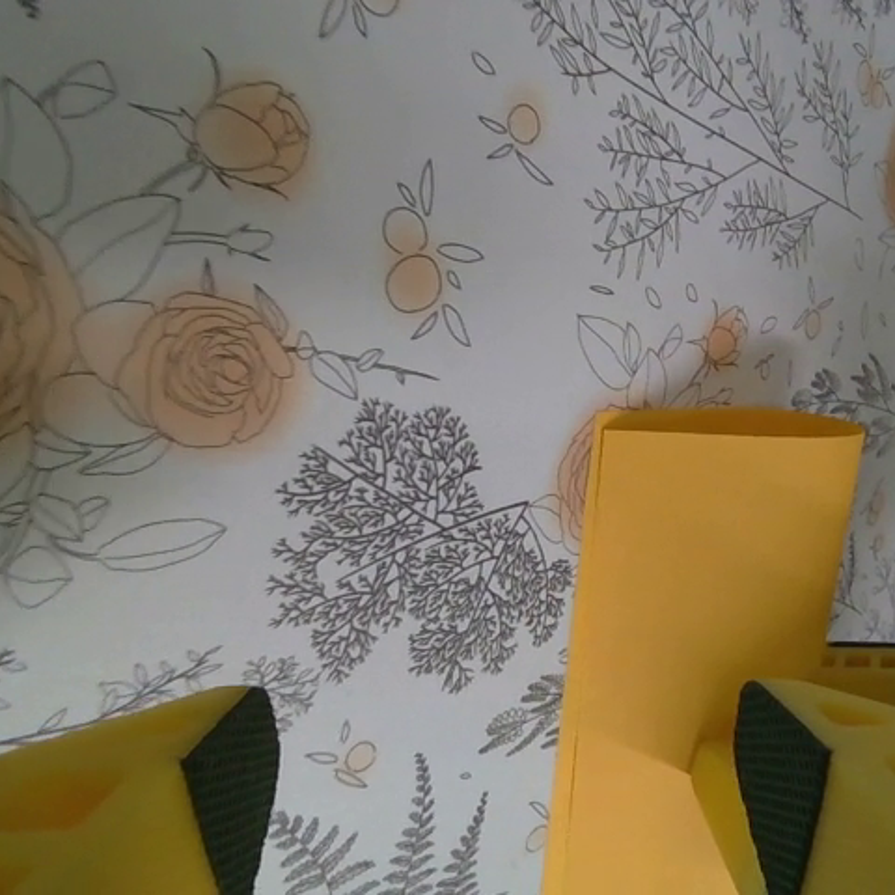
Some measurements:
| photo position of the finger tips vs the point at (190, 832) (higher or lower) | higher |
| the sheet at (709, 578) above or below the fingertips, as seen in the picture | above |
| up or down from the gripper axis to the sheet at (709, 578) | down |
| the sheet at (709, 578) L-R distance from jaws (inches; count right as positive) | 2.2 |
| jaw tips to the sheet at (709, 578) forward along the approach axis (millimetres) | 91 |
